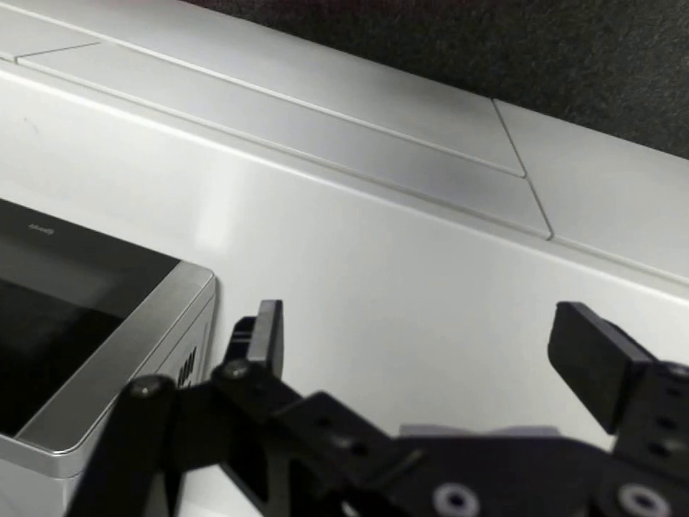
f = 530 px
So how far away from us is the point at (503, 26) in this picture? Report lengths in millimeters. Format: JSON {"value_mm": 1199}
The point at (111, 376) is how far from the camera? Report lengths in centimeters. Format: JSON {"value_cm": 38.6}
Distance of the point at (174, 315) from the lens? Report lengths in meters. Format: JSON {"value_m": 0.467}
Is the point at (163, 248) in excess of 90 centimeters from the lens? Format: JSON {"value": false}
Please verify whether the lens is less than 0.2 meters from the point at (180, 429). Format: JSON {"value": true}
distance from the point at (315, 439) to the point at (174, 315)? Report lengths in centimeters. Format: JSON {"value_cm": 40.8}
